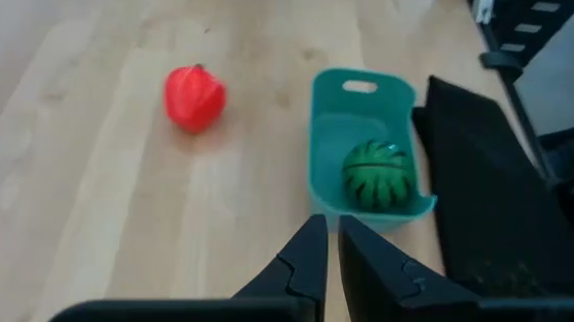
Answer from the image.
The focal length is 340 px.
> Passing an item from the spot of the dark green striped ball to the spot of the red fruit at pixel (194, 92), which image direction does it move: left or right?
left
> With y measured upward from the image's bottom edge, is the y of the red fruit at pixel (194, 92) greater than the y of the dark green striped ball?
yes
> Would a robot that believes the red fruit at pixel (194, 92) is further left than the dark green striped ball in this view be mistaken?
no
